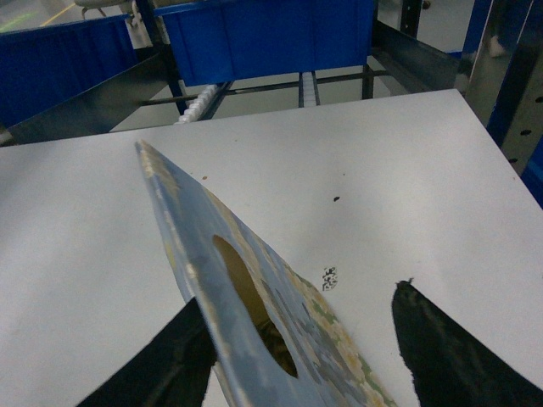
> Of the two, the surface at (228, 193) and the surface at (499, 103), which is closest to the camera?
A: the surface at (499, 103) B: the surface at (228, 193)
B
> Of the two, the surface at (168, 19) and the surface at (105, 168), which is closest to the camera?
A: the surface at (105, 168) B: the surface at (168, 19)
A
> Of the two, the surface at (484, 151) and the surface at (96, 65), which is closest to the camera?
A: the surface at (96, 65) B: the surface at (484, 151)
B
